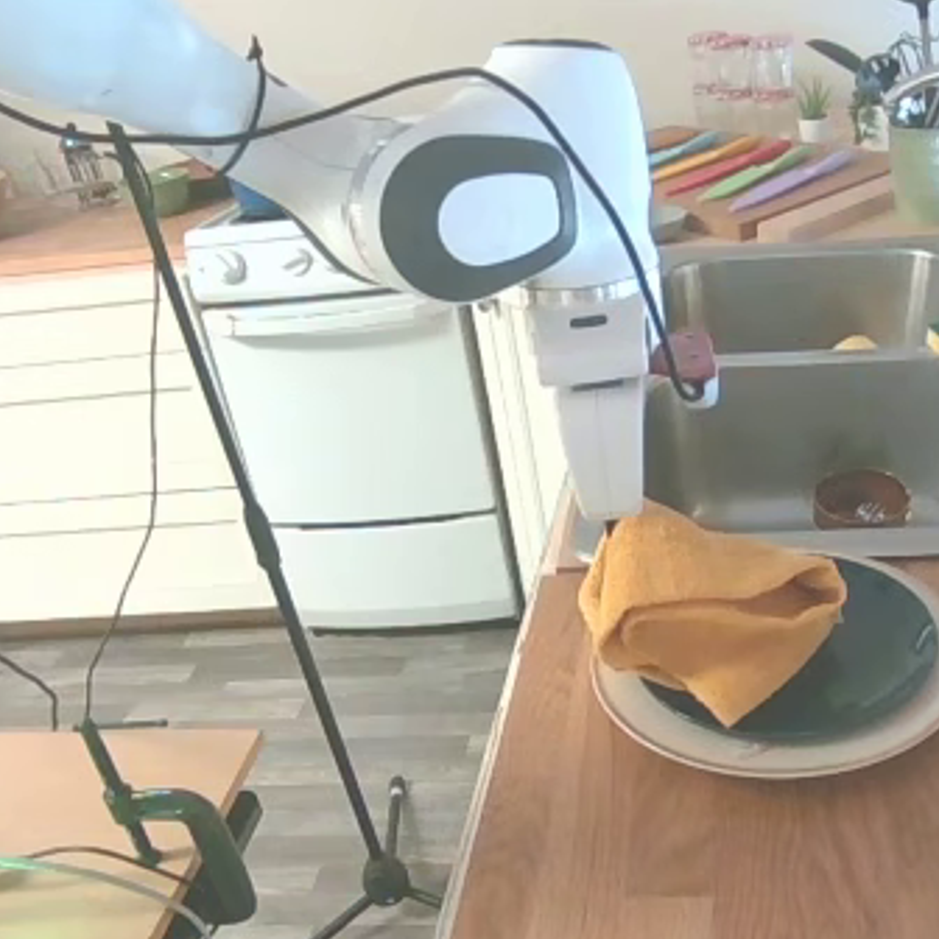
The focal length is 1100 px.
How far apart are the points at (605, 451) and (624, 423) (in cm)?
1.9
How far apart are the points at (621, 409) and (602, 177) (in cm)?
12.8
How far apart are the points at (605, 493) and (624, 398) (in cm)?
5.5
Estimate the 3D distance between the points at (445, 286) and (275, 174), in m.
0.139
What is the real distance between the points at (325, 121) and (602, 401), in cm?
23.2
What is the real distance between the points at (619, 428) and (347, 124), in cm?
24.3
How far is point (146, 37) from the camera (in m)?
0.516
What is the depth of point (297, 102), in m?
0.625
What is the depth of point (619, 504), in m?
0.633
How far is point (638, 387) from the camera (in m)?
0.620
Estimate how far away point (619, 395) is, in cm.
61.7
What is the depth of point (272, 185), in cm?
63.4
